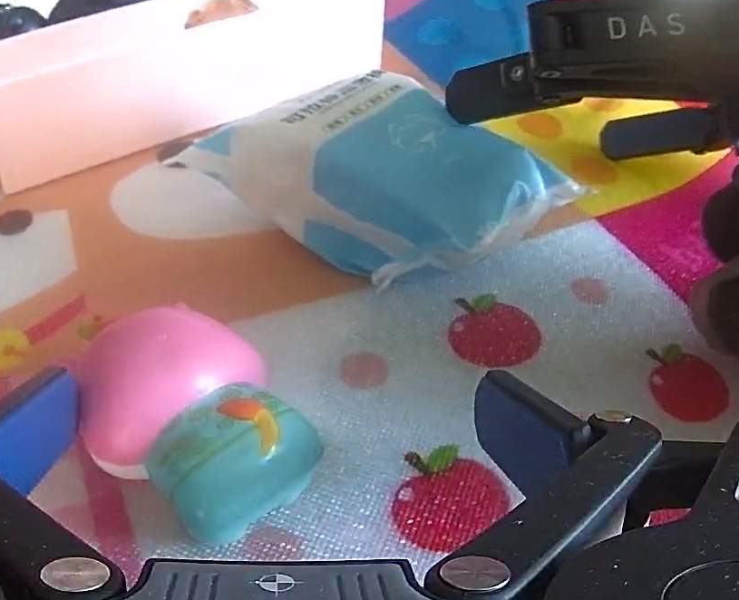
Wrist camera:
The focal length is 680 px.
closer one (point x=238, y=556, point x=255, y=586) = Point x=255, y=586
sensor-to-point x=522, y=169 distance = 20.2 cm
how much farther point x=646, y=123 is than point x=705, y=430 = 9.2 cm
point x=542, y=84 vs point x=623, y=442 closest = Point x=623, y=442
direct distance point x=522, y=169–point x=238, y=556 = 13.6 cm
